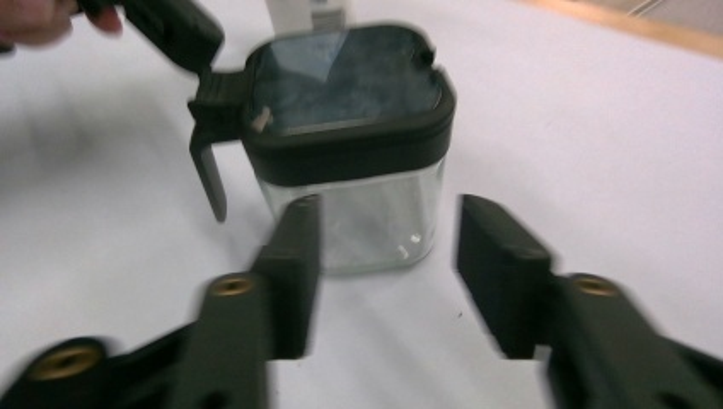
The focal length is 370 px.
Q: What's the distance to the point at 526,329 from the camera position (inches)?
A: 3.0 in
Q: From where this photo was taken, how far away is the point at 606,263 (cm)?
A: 17.2 cm
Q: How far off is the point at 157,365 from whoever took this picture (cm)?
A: 6.4 cm
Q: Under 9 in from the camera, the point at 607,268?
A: yes
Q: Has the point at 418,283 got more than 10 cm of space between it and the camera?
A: yes
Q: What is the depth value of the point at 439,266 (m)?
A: 0.178 m
